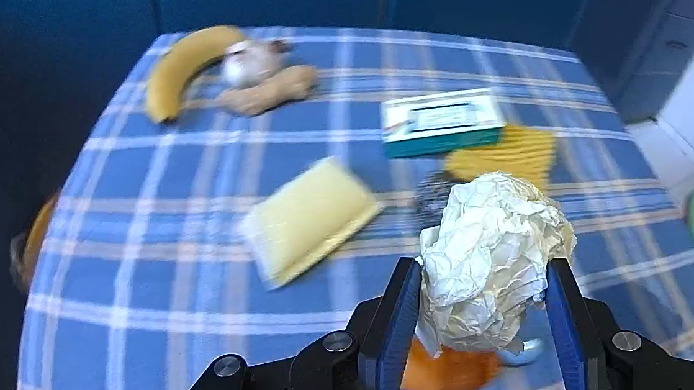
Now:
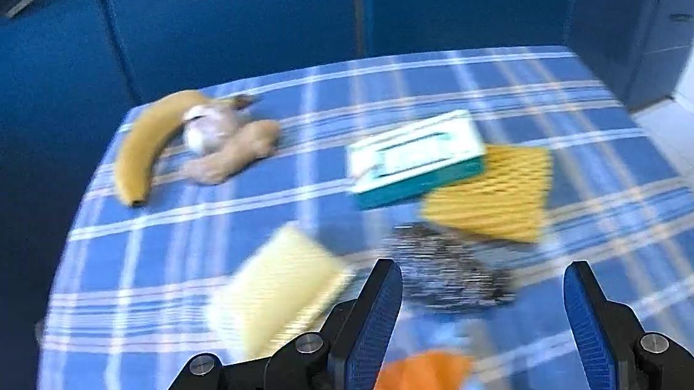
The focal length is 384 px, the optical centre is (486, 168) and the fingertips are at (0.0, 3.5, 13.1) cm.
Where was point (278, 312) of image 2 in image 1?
[312, 234]
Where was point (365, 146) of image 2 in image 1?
[400, 104]
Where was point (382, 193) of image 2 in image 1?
[410, 146]
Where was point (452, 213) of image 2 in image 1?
[470, 171]
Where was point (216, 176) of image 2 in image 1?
[253, 108]
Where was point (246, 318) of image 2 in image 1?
[279, 235]
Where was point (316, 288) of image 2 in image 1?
[349, 217]
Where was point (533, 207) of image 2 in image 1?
[536, 178]
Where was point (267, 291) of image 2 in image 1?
[301, 215]
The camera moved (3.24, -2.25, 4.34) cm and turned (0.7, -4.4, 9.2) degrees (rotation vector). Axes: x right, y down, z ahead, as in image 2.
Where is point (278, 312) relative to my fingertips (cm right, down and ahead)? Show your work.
In image 1: (312, 234)
Lens distortion: too large to triangulate
Estimated depth ≈ 17.1 cm
Right of the camera ≈ -11.0 cm
Down from the camera ≈ 7.6 cm
Offset = (right, down, depth) - fingertips = (-11.0, 7.6, 17.1) - (0.0, 3.5, 13.1) = (-11.0, 4.1, 4.0) cm
If I closed now, would that point be between the fingertips? no
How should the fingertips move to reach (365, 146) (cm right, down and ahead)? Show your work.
In image 1: (400, 104)
Lens distortion: small
With the camera's turn undone = (400, 104) rotated by (-0.7, 4.4, -9.2) degrees = (422, 122)
Disparity in x = 422 - 365 = 57 px
Pixels from centre = 422 - 486 = -64 px
Depth = (focal length · move right - pixels from centre · move ahead) / disparity = (384 · 3.24 - (-64) · 4.34) / 57 = (1244.16 - (-277.76)) / 57 = 1521.92 / 57 = 26.7 cm
Right of the camera ≈ -8.7 cm
Down from the camera ≈ -1.6 cm
Offset = (right, down, depth) - fingertips = (-8.7, -1.6, 26.7) - (0.0, 3.5, 13.1) = (-8.7, -5.1, 13.6) cm
If I closed now, would that point be between the fingertips? no
